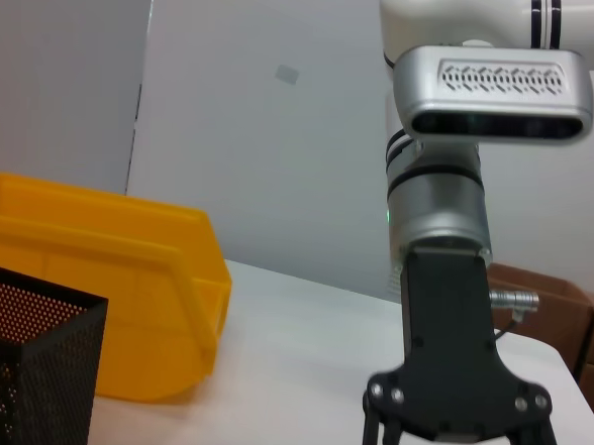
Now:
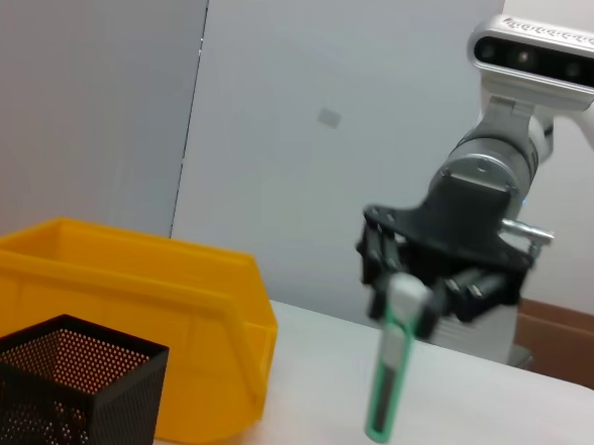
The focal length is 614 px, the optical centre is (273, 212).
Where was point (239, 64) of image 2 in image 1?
[194, 17]
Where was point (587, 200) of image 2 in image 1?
[545, 164]
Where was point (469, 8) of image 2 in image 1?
out of view
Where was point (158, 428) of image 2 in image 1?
[101, 383]
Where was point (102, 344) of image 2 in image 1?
[37, 297]
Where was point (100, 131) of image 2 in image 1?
[44, 84]
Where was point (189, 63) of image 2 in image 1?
[140, 15]
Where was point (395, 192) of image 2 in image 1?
[354, 150]
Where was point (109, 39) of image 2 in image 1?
out of view
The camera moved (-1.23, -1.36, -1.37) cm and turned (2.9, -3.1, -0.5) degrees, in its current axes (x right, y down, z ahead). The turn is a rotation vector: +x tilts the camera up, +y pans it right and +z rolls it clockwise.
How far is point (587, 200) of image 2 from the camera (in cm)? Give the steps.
Match in image 1: (545, 164)
Lens distortion: small
With the camera's turn undone = (545, 164) rotated by (-2.9, 3.1, 0.5) degrees = (585, 197)
Shift in y = 197 - 200 = -3 px, too small to triangulate
Depth ≈ 267.6 cm
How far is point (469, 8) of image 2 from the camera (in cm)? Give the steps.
Match in image 1: out of view, so can't triangulate
Depth ≈ 84.3 cm
